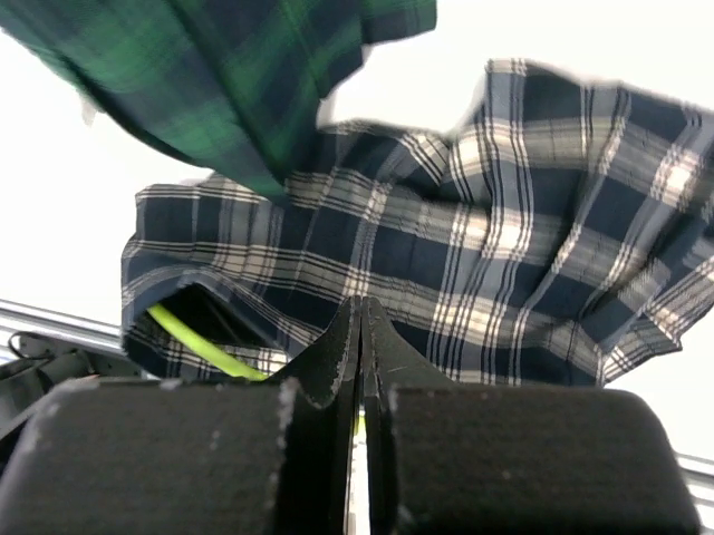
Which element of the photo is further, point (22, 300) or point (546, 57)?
point (22, 300)

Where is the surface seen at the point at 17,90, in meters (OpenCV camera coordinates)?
(-0.437, -0.232, 0.537)

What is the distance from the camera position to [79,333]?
557 mm

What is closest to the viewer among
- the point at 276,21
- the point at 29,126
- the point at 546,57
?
the point at 276,21

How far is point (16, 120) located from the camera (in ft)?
1.785

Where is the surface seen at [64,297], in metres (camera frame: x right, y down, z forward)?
(-0.392, 0.029, 0.559)

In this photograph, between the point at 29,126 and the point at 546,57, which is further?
the point at 29,126

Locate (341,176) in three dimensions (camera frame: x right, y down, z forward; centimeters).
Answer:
(-2.1, -9.3, 41.4)

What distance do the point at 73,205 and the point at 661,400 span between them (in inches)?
27.80

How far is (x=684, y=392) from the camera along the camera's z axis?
43.0 centimetres

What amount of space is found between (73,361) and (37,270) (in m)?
0.130

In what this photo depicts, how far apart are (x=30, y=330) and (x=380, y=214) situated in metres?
0.509

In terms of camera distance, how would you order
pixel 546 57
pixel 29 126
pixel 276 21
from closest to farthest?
pixel 276 21
pixel 546 57
pixel 29 126

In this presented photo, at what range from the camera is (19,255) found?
565 mm

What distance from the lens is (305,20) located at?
0.302m

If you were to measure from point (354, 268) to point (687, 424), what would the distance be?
1.213 feet

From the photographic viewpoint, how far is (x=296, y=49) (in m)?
0.312

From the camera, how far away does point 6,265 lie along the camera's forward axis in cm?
57.2

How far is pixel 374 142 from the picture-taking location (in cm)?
40.5

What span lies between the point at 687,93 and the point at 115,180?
60.2cm

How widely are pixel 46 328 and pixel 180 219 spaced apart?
320 mm

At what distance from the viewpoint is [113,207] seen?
52.5 cm

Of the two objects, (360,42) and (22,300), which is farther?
(22,300)
